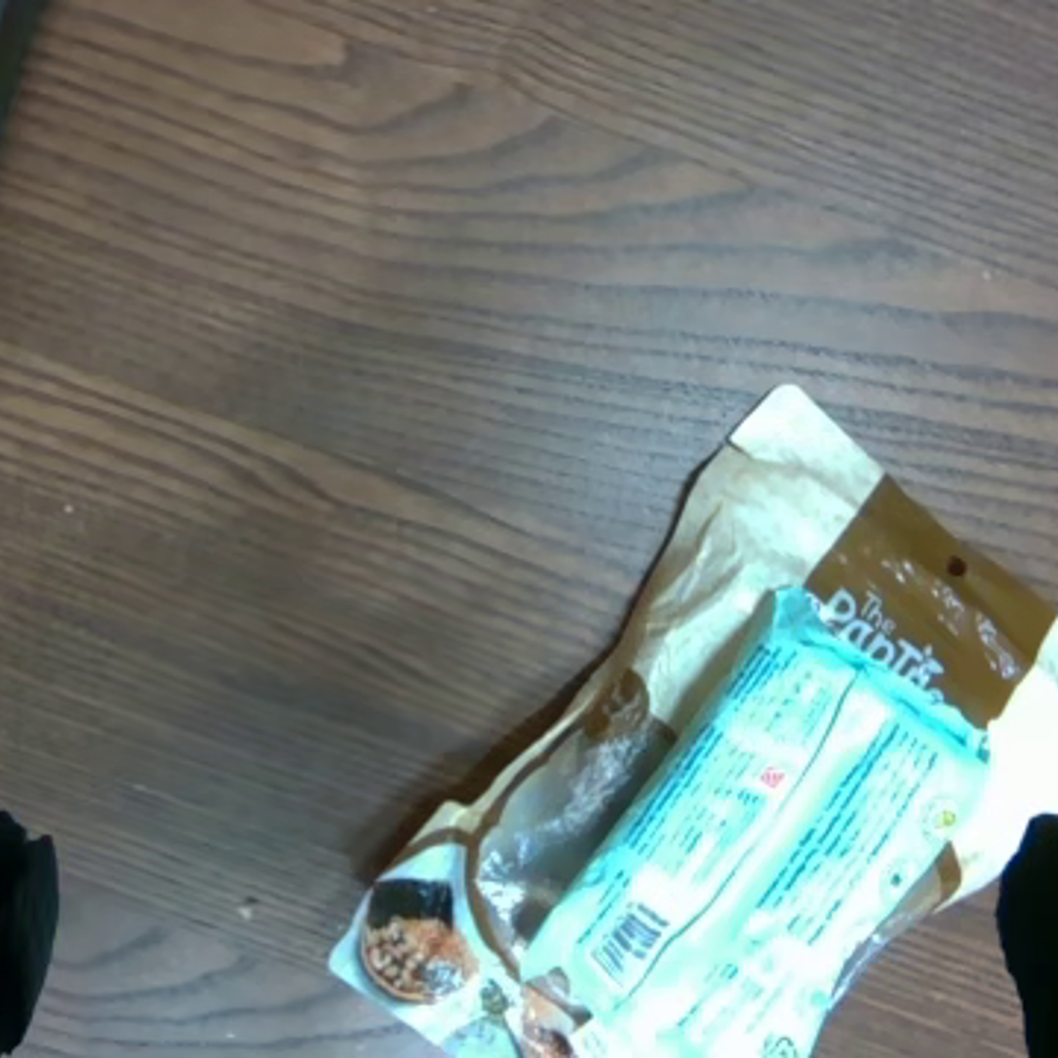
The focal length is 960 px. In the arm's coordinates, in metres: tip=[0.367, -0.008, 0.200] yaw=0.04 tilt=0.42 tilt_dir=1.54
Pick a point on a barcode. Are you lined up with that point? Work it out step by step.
Barcode: pixel (630, 941)
Spot straight below the gripper: (472, 614)
Offset right in the image ≈ 0.043 m
Offset up in the image ≈ -0.083 m
Image right, in the arm's axes = (cos(yaw), sin(yaw)) = (cos(0.04), sin(0.04)) = (0.999, 0.040)
Image up, in the arm's axes = (-sin(yaw), cos(yaw)) = (-0.040, 0.999)
Move = offset right · image right + offset up · image up = 0.043 · (0.999, 0.040) + (-0.083) · (-0.040, 0.999) = (0.046, -0.081) m
New position = tip + move = (0.367, -0.008) + (0.046, -0.081) = (0.413, -0.089) m
Distance to move = √(0.046² + (-0.081)²) = 0.093 m
Lined up (within 0.02 m)? 0.093 ≥ 0.02, so no
